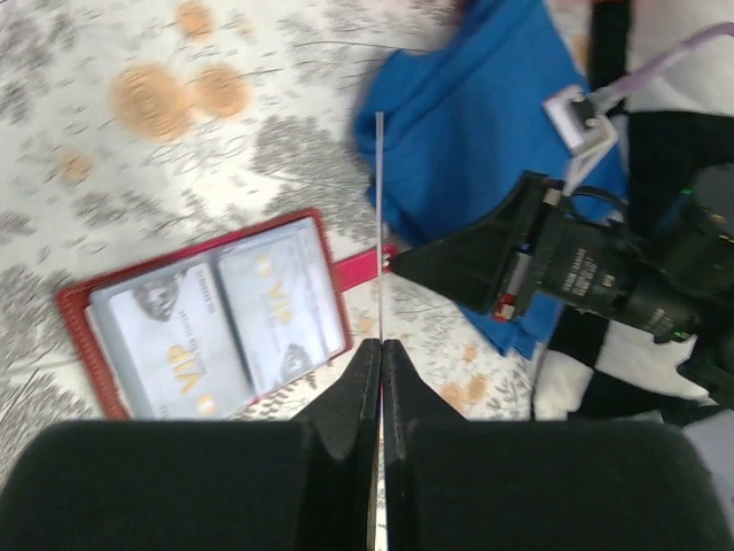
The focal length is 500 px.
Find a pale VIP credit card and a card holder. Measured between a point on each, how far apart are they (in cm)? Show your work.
Pale VIP credit card: at (168, 312), depth: about 26.5 cm
Card holder: at (353, 270), depth: about 35.7 cm
Difference across the image: about 9.7 cm
Depth difference = 35.7 - 26.5 = 9.2 cm
Distance = sqrt(difference across the image^2 + depth difference^2) = sqrt(9.7^2 + 9.2^2) = 13.4 cm
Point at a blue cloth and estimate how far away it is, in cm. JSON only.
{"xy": [471, 134], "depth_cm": 38.8}
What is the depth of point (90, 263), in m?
0.243
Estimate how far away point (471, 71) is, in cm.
38.3
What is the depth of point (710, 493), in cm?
3.1
